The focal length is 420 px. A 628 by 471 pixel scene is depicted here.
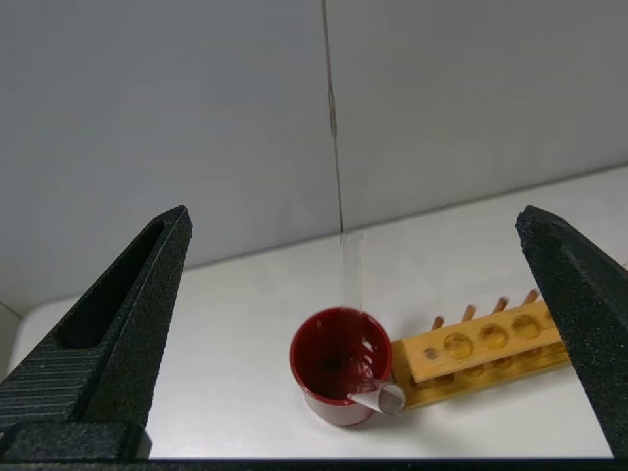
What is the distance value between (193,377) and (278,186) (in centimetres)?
21.8

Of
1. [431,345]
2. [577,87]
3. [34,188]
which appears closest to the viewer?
[431,345]

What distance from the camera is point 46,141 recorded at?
0.363m

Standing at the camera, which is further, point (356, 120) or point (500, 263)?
point (500, 263)

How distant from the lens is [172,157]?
40.4cm

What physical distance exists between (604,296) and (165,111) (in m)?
0.361

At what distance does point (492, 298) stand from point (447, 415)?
5.49 inches

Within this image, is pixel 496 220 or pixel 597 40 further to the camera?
pixel 496 220

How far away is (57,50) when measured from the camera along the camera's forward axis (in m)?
0.312

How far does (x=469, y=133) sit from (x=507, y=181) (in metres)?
0.115

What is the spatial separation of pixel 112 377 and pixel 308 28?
0.329 m

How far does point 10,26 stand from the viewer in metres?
0.294

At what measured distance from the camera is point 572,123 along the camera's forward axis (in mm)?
479

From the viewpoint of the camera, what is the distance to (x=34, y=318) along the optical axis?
0.509 m

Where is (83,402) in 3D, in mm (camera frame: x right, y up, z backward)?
(-37, -27, -69)

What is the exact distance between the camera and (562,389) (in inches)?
15.37

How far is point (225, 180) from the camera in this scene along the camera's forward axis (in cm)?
43.8

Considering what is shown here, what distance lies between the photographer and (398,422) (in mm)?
389

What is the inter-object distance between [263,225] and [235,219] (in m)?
0.034

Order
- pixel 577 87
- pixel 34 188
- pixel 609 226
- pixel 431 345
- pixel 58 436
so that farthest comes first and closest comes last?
pixel 609 226 > pixel 577 87 > pixel 34 188 > pixel 431 345 > pixel 58 436

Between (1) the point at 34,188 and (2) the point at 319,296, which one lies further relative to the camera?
(2) the point at 319,296

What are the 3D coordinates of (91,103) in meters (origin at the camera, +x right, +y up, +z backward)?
(-0.182, 0.109, -0.347)

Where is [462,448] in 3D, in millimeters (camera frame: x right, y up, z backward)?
(132, -188, -370)
